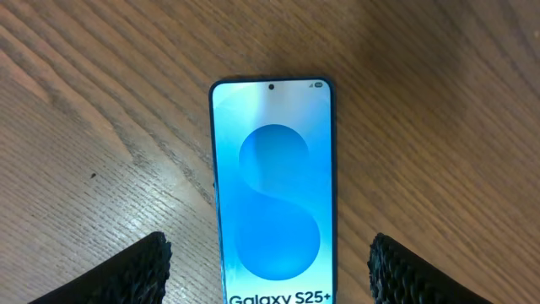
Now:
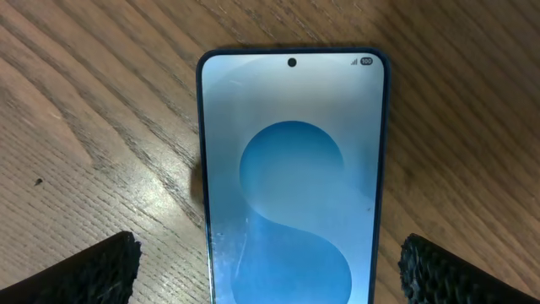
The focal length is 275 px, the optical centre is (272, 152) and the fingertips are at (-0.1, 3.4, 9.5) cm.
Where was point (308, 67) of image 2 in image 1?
[282, 90]
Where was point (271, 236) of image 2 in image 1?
[262, 205]
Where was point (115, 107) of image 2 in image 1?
[151, 120]
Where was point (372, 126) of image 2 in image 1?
[326, 127]
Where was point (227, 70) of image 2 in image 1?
[229, 93]
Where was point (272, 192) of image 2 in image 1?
[262, 173]
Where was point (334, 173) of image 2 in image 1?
[303, 160]
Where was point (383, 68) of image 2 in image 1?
[329, 89]
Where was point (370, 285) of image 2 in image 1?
[333, 240]
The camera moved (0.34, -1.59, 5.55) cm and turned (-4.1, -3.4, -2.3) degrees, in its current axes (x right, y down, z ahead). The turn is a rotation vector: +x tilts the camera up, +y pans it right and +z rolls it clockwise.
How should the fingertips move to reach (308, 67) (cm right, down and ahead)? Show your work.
Same point in image 1: (282, 90)
Lens distortion: small
Without the rotation = (282, 90) rotated by (4.1, 3.4, 2.3) degrees = (302, 69)
Disparity in x = 302 − 308 = -6 px, too small to triangulate
Estimated depth ≈ 10.5 cm
Right of the camera = (x − centre x) × depth / focal length = (308 − 272) × 10.5 / 275 = 1.4 cm
Down from the camera = (y − centre y) × depth / focal length = (67 − 152) × 10.5 / 275 = -3.2 cm
Offset = (right, down, depth) − fingertips = (1.4, -3.2, 10.5) − (-0.1, 3.4, 9.5) = (1.5, -6.6, 1.0) cm
Between the fingers? no
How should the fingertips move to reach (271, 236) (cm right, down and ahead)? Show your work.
Same point in image 1: (262, 205)
Lens distortion: small
Without the rotation = (262, 205) rotated by (4.1, 3.4, 2.3) degrees = (277, 185)
Disparity in y = 185 − 236 = -51 px
Pixels from centre = 185 − 152 = 33 px
Depth = (focal length × move down − pixels from centre × move ahead) / disparity = (275 × (-1.59) − 33 × 5.55) / (-51) = (-437.25 − 183.15) / (-51) = -620.4 / (-51) = 12.2 cm
Right of the camera = (x − centre x) × depth / focal length = (271 − 272) × 12.2 / 275 = 0.0 cm
Down from the camera = (y − centre y) × depth / focal length = (236 − 152) × 12.2 / 275 = 3.7 cm
Offset = (right, down, depth) − fingertips = (0.0, 3.7, 12.2) − (-0.1, 3.4, 9.5) = (0.1, 0.3, 2.7) cm
Between the fingers? no
